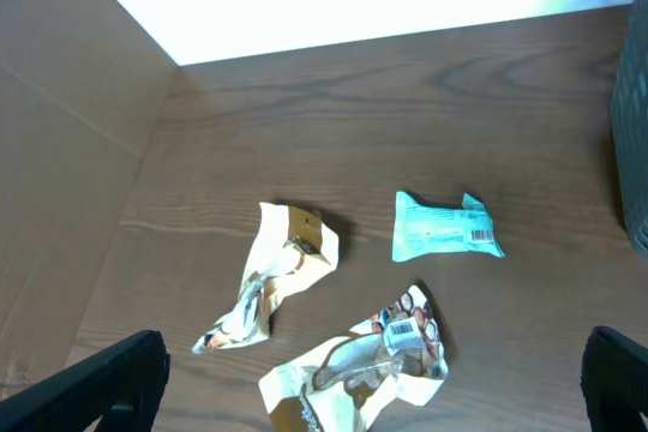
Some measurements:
**Question:** How much more forward travel do the fingers need to be level with the barcode at <402, 328> (mm)? Answer in a sentence.
**Answer:** In the gripper's forward direction, the gap from the tips to the barcode at <402, 328> measures 269 mm.

**Question:** From the tips of the fingers, how far is it to the teal packet at <435, 229> (mm)? Reply in plain English.
**Answer:** Straight-line range from the fingertips to the teal packet at <435, 229>: 360 mm.

**Question:** What's the lateral misalignment of the barcode at <402, 328> relative to the jaws (mm)? Answer in a sentence.
**Answer:** In the left-right direction, the barcode at <402, 328> is displaced from the claw by 58 mm right.

